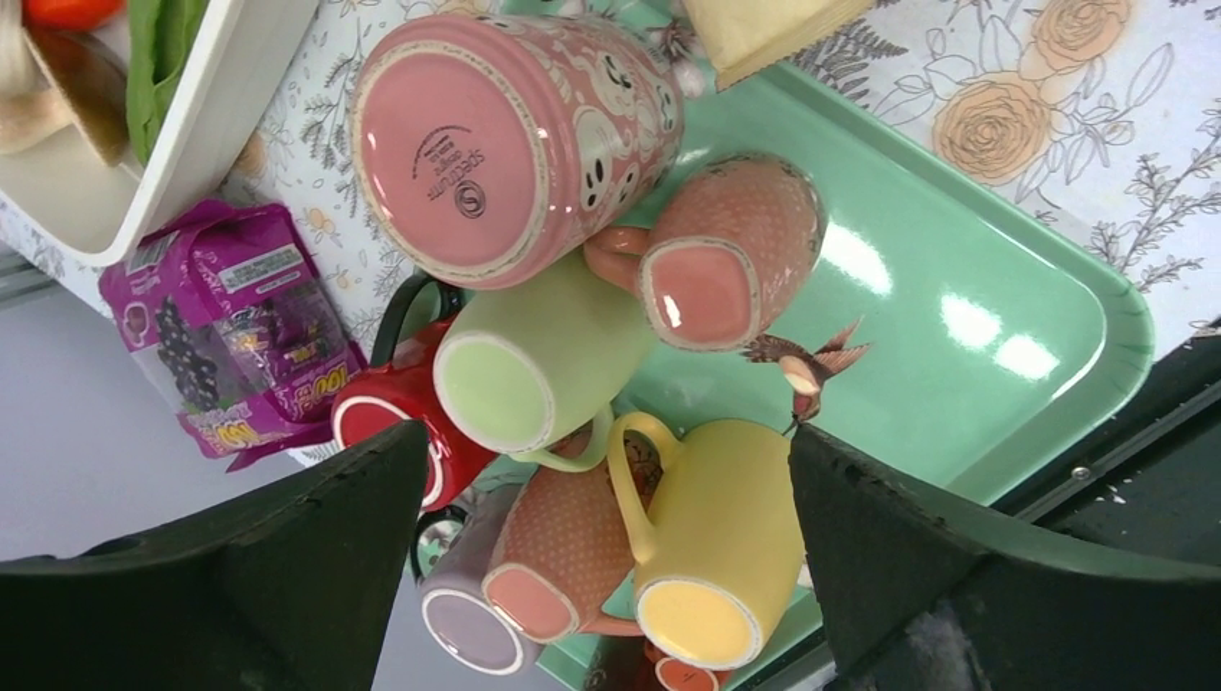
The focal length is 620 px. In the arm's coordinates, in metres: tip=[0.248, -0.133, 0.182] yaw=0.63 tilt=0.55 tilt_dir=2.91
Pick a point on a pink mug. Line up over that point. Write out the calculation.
Pink mug: pixel (714, 269)
Spot straight below the gripper: (690, 312)
Offset right in the image ≈ 0.007 m
Offset up in the image ≈ 0.016 m
Image right, in the arm's axes = (cos(yaw), sin(yaw)) = (cos(0.63), sin(0.63)) = (0.808, 0.589)
Image up, in the arm's axes = (-sin(yaw), cos(yaw)) = (-0.589, 0.808)
Move = offset right × image right + offset up × image up = 0.007 × (0.808, 0.589) + 0.016 × (-0.589, 0.808) = (-0.004, 0.017) m
New position = tip + move = (0.248, -0.133) + (-0.004, 0.017) = (0.244, -0.116) m
Length of the move = √((-0.004)² + 0.017²) = 0.017 m
Lined up before the move (within 0.02 m)? 0.017 < 0.02, so yes
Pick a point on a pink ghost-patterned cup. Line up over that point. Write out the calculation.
Pink ghost-patterned cup: pixel (519, 108)
Spot straight below the gripper: (690, 312)
Offset right in the image ≈ -0.046 m
Offset up in the image ≈ 0.067 m
Image right, in the arm's axes = (cos(yaw), sin(yaw)) = (cos(0.63), sin(0.63)) = (0.808, 0.589)
Image up, in the arm's axes = (-sin(yaw), cos(yaw)) = (-0.589, 0.808)
Move = offset right × image right + offset up × image up = -0.046 × (0.808, 0.589) + 0.067 × (-0.589, 0.808) = (-0.077, 0.027) m
New position = tip + move = (0.248, -0.133) + (-0.077, 0.027) = (0.171, -0.106) m
Length of the move = √((-0.077)² + 0.027²) = 0.082 m
Lined up before the move (within 0.02 m)? 0.082 ≥ 0.02, so no
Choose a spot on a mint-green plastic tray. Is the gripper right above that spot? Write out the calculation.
Mint-green plastic tray: pixel (1007, 327)
Spot straight below the gripper: (690, 312)
Offset right in the image ≈ 0.116 m
Offset up in the image ≈ -0.024 m
Image right, in the arm's axes = (cos(yaw), sin(yaw)) = (cos(0.63), sin(0.63)) = (0.808, 0.589)
Image up, in the arm's axes = (-sin(yaw), cos(yaw)) = (-0.589, 0.808)
Move = offset right × image right + offset up × image up = 0.116 × (0.808, 0.589) + (-0.024) × (-0.589, 0.808) = (0.108, 0.049) m
New position = tip + move = (0.248, -0.133) + (0.108, 0.049) = (0.356, -0.084) m
Length of the move = √(0.108² + 0.049²) = 0.119 m
Lined up (within 0.02 m)? 0.119 ≥ 0.02, so no
